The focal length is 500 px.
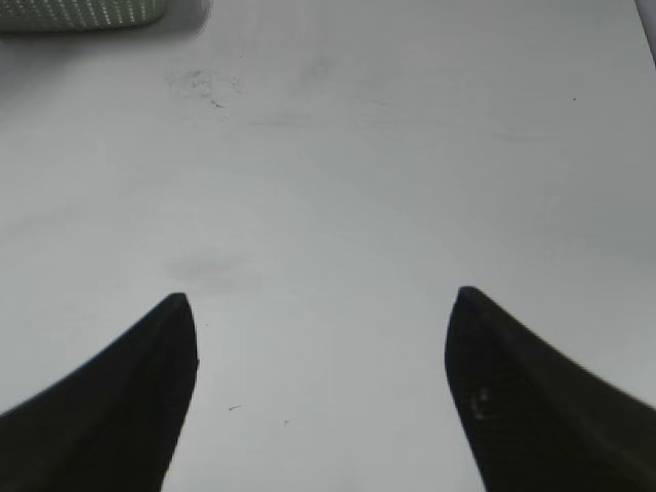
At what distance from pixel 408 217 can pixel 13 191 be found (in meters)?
0.283

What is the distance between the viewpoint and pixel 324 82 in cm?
44.2

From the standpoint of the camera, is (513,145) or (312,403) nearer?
(312,403)

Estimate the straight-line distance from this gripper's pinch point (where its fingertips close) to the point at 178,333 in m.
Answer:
0.034

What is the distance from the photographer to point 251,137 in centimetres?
40.3

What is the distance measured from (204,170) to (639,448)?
35.4cm

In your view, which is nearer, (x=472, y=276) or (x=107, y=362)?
(x=107, y=362)

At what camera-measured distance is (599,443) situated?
63 mm

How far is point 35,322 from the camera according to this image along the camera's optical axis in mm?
311

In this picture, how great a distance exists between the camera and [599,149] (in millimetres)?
425

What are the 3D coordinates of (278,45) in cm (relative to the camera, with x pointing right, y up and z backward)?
(-4.8, 16.7, -46.4)

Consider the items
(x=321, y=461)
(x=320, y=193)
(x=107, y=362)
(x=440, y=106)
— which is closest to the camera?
(x=107, y=362)

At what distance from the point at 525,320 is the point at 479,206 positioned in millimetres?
92

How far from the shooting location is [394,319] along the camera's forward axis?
33.0 centimetres

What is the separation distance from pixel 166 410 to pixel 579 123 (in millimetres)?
439

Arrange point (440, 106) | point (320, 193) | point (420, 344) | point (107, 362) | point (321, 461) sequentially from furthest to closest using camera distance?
point (440, 106) → point (320, 193) → point (420, 344) → point (321, 461) → point (107, 362)

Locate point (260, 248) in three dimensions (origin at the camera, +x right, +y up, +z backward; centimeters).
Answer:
(-4.8, -1.5, -35.0)

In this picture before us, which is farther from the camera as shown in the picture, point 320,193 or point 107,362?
point 320,193

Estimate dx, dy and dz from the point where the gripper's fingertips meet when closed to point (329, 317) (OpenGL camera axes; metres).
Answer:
(0.001, -0.033, -0.206)

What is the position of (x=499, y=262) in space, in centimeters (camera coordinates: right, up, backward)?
(12.0, -2.5, -35.9)

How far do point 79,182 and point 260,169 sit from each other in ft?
0.428

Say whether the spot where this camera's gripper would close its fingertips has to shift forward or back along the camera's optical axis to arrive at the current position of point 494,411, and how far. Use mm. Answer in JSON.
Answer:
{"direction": "back", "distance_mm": 26}

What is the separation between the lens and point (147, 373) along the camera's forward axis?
0.091m

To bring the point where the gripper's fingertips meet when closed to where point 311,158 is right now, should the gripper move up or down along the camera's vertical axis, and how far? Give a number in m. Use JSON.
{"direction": "up", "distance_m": 0.080}

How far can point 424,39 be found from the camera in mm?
485

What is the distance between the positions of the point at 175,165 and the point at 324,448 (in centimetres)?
22.8

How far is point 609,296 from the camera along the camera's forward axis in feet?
1.154
